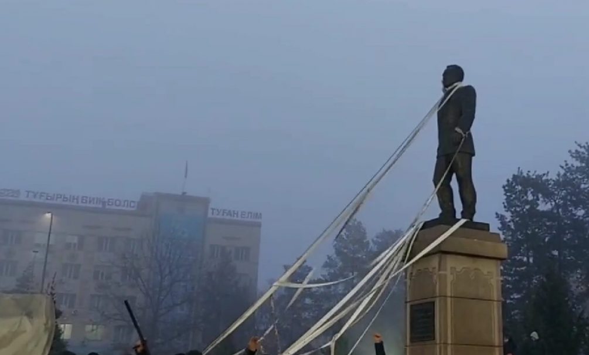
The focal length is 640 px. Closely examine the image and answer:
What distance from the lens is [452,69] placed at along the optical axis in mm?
9172

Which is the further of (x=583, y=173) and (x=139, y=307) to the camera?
(x=139, y=307)

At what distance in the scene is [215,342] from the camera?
24.1 feet

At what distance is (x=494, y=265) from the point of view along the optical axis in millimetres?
8438

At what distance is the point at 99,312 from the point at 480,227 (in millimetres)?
52443

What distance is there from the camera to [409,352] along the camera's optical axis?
8.38m

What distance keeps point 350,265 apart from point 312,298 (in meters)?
3.58

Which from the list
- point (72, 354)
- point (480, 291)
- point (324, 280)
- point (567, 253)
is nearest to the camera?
point (480, 291)

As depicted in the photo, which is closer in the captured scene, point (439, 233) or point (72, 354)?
point (439, 233)

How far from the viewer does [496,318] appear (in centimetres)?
824

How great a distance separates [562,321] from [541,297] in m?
1.27

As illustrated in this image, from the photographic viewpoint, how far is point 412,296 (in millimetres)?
8570

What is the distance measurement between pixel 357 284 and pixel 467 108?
2948mm

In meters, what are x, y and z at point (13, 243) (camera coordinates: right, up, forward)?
(-27.66, -6.45, 63.41)

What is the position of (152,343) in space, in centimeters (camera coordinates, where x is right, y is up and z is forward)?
(-989, -1152, 4478)

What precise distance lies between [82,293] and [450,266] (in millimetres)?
57825

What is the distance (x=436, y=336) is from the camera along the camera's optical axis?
7.90m

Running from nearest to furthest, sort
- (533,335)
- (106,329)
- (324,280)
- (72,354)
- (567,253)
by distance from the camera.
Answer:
(72,354) < (533,335) < (567,253) < (324,280) < (106,329)

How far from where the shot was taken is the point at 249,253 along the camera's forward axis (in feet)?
226

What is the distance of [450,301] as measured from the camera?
26.0 feet

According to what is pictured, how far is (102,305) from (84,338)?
3284 mm

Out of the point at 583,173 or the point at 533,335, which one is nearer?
the point at 533,335

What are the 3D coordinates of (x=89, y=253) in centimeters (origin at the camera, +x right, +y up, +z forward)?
(-1998, -742, 6281)
